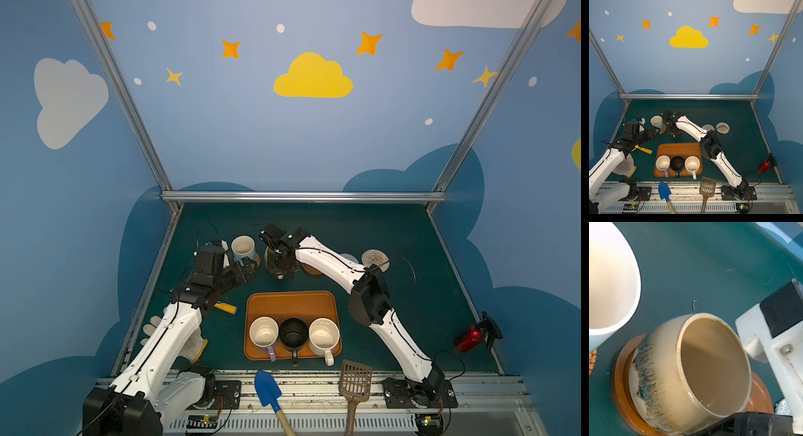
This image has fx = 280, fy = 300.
Query: How much depth separates the surface at (756, 323) from the surface at (771, 262) in cm? Roughly is fine. Reply in plain English.
Result: The gap is 35 centimetres.
Query: How much depth separates the tan mug at (661, 388) from the surface at (690, 244) in cm? Roughly is fine. Reply in plain English.
Result: The gap is 21 centimetres.
Query: How much depth separates the surface at (710, 421) from the surface at (724, 268) in cm? Roughly is fine. Reply in plain English.
Result: The gap is 24 centimetres.
Query: Which one is more distant from the lens: the surface at (639, 397) or the surface at (715, 304)? Reply in plain English.
Result: That would be the surface at (715, 304).
Query: Based on this photo, what's the distance between the surface at (715, 304) and the tan mug at (661, 388) in cm? Roughly is fine. Reply in plain English.
Result: About 22 centimetres apart.
Query: What is the true 3D distance from the surface at (756, 323) to the surface at (639, 397) in cm? Roughly is fine. Reply in plain English.
Result: ~11 centimetres
Query: Between the surface at (690, 244) and the surface at (771, 262), what's the distance in cm? Roughly is fine. Reply in plain English.
Result: Somewhere around 19 centimetres.
Query: how far is it the surface at (710, 421) to the surface at (724, 268)
(Unit: cm) Roughly is fine. Reply in plain English.
Result: That's roughly 28 centimetres.
